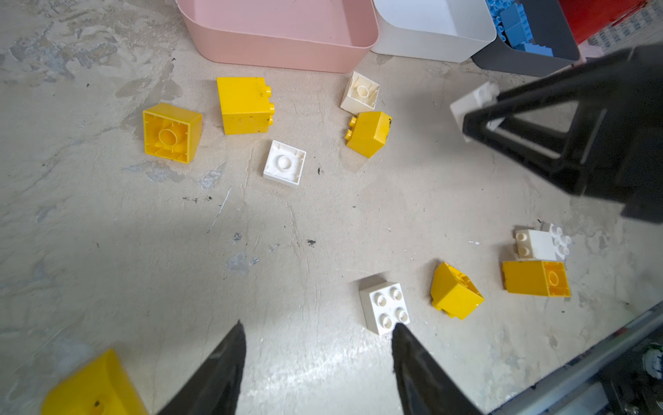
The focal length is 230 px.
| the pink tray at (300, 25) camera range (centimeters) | 26.2 |
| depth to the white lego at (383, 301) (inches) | 7.6 |
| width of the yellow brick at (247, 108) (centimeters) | 3.9 |
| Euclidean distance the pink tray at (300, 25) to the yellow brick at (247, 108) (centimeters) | 14.2 |
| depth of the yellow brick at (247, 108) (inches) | 7.4 |
